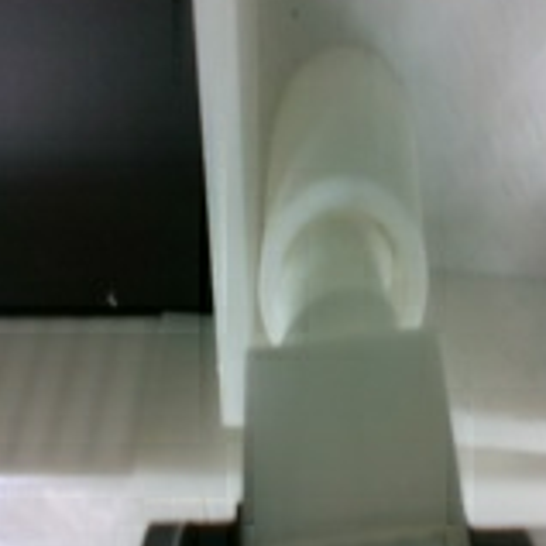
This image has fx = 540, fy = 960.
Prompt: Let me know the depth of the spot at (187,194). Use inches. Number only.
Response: 5.6

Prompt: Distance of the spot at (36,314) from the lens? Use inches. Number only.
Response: 6.4

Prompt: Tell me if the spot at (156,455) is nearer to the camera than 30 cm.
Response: yes

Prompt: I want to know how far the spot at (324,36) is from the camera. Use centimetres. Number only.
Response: 11.0

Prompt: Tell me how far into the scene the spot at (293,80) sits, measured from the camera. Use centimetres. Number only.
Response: 10.1

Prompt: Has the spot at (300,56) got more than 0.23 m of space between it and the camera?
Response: no

